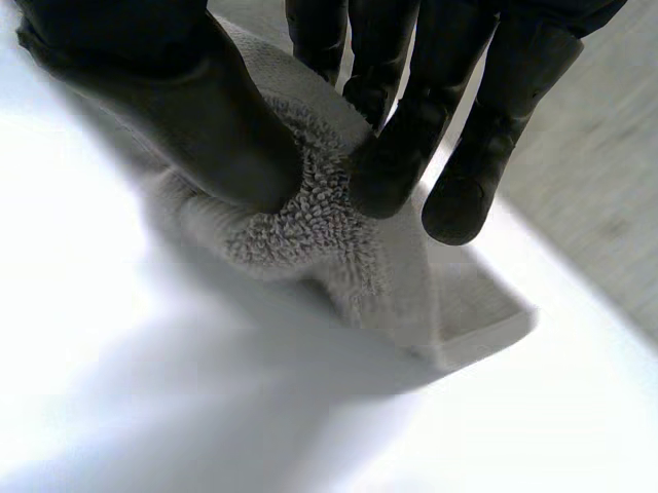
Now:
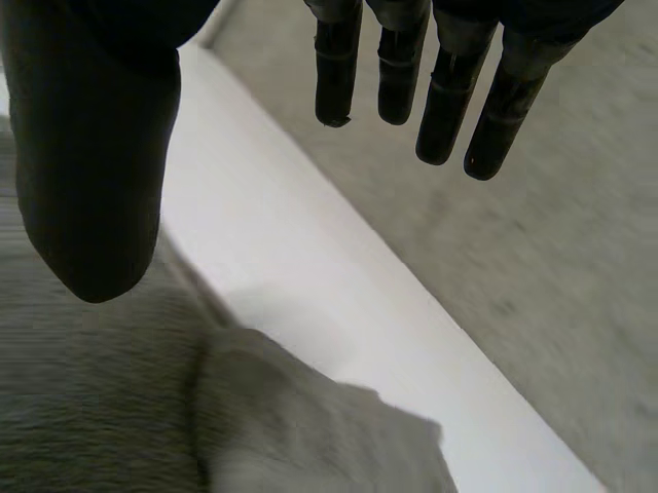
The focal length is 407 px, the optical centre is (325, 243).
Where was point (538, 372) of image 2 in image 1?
[654, 300]
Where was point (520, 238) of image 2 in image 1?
[630, 147]
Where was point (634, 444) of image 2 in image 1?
out of view
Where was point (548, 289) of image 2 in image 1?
out of view
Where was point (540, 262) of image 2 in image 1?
[656, 172]
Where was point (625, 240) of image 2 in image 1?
out of view
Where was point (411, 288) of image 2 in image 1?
[498, 210]
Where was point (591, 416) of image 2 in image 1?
out of view
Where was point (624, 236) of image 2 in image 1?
out of view
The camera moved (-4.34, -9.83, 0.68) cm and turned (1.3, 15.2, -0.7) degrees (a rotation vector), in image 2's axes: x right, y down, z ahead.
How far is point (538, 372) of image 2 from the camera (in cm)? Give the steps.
Same point in image 1: (654, 300)
Lens distortion: small
With the camera's turn undone = (654, 300) rotated by (-1.3, -15.2, 0.7) degrees = (504, 303)
Parallax in y = 303 - 372 = -69 px
Pixels from centre = 303 - 243 = 60 px
Depth = (focal length * move down - pixels from centre * move ahead) / parallax = (407 * (-9.83) - 60 * 0.68) / (-69) = (-4000.81 - 40.8) / (-69) = -4041.61 / (-69) = 58.6 cm
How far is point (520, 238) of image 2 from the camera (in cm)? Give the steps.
Same point in image 1: (630, 147)
Lens distortion: small
With the camera's turn undone = (630, 147) rotated by (-1.3, -15.2, 0.7) degrees = (486, 172)
Parallax in y = 172 - 238 = -66 px
Pixels from centre = 172 - 243 = -71 px
Depth = (focal length * move down - pixels from centre * move ahead) / parallax = (407 * (-9.83) - (-71) * 0.68) / (-66) = (-4000.81 - (-48.28)) / (-66) = -3952.53 / (-66) = 59.9 cm
